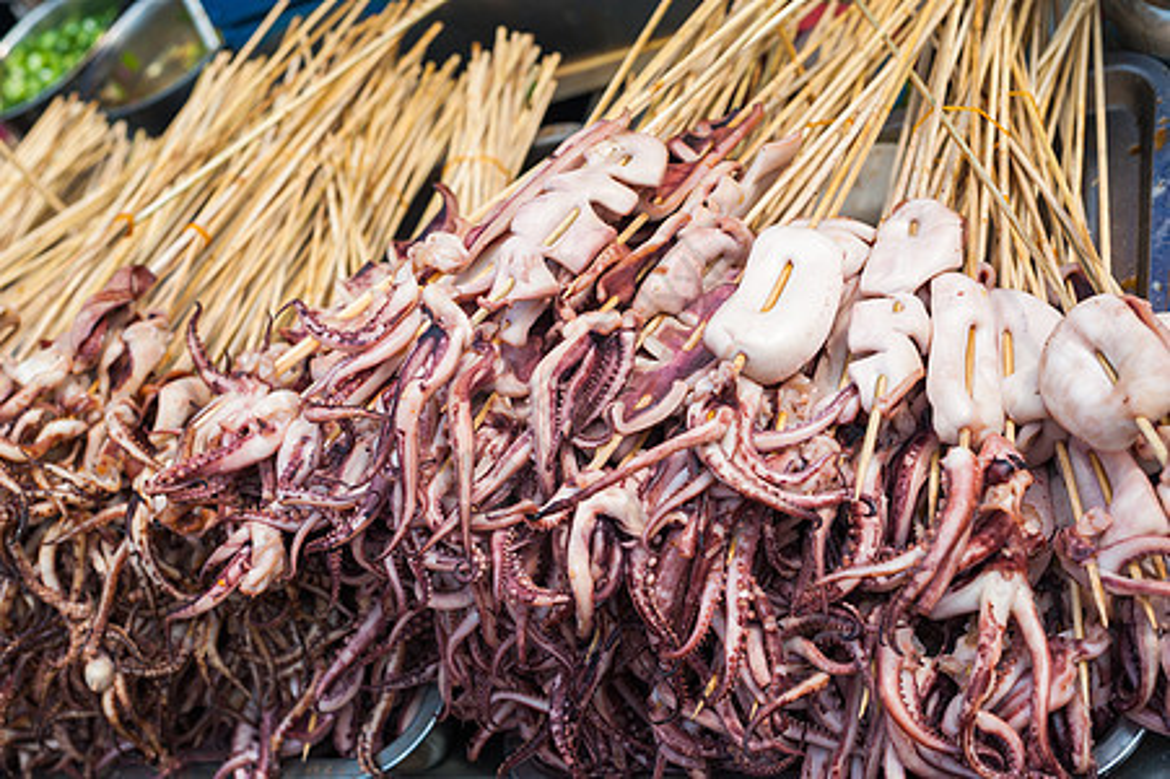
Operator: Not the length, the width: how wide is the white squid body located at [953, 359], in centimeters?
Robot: Looks like 2.8 centimeters.
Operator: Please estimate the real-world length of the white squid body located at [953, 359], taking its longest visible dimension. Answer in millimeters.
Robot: 70 millimeters, roughly.
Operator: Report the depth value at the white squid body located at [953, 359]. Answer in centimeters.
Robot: Around 56.8 centimeters.
